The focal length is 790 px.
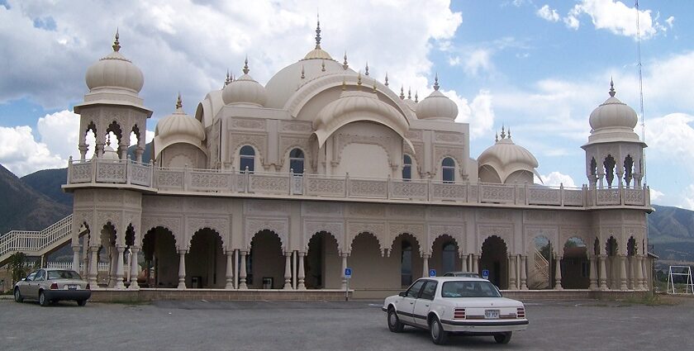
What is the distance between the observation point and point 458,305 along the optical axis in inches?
552

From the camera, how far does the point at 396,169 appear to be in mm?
32375

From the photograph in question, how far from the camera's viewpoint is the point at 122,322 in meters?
17.4

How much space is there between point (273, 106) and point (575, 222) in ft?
47.8

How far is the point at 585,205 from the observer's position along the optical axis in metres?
31.8

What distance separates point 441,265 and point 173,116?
44.8 ft

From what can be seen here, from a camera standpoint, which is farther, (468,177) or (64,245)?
(468,177)

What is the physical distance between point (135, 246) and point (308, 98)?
10915 millimetres

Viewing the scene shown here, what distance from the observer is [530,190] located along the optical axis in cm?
3136

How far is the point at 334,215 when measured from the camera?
29.1m

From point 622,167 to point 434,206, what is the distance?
26.4ft

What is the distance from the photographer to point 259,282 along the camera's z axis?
31.5 m

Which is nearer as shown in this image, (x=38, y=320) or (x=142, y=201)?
(x=38, y=320)

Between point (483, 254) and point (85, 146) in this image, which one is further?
point (483, 254)

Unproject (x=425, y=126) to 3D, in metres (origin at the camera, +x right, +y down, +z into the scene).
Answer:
(3.53, -2.20, 35.75)

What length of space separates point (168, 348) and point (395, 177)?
2003cm

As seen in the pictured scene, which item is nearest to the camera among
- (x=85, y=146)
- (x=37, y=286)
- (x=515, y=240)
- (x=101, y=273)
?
(x=37, y=286)

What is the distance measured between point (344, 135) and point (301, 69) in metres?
7.06

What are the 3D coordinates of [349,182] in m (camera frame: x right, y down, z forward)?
(0.11, 0.24, 29.14)

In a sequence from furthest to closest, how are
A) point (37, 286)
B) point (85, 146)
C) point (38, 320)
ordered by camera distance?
1. point (85, 146)
2. point (37, 286)
3. point (38, 320)

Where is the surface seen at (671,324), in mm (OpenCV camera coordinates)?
(7890, 3638, 19266)

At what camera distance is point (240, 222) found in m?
28.1

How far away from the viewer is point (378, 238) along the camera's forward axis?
29.5m
